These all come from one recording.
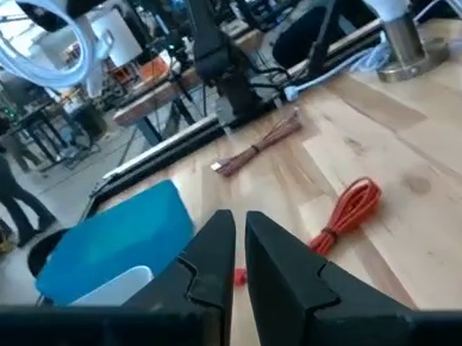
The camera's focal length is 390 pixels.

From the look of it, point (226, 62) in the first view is 27.2 in from the camera.
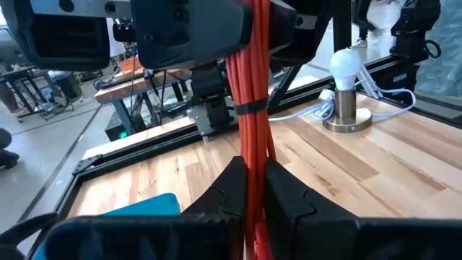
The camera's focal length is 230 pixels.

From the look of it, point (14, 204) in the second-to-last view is 144.8 in from the camera.
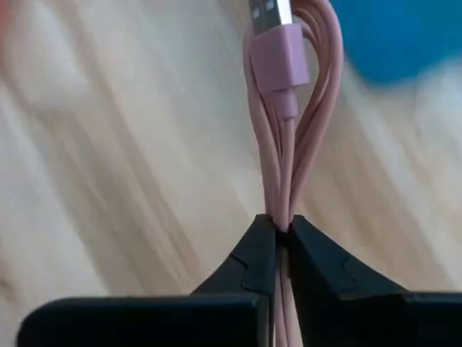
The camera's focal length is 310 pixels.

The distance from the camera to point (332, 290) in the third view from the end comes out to 2.5 in.
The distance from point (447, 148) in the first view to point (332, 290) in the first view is 15.2 in.
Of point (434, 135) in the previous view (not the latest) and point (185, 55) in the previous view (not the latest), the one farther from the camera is point (434, 135) in the previous view (not the latest).
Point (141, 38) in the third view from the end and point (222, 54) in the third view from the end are 60.2 in apart.
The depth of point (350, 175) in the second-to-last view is 14.9 in.
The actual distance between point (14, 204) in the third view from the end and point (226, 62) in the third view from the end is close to 145.8 in.
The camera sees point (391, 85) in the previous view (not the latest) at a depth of 27.3 in.
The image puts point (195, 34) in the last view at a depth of 7.1 in.
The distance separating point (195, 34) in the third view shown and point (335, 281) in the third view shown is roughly 6.4 in.
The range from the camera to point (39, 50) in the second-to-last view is 4.8 in.
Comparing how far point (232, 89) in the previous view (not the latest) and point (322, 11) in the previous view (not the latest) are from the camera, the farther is point (322, 11) in the previous view (not the latest).
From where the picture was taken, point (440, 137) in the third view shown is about 6.2 in away.
